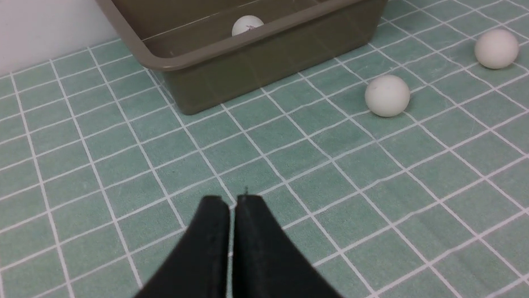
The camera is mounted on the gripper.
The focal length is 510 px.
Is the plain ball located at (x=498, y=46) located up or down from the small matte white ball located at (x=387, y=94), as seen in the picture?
up
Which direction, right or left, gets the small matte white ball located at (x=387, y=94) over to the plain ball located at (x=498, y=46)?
right
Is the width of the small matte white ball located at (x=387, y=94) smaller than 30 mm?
no
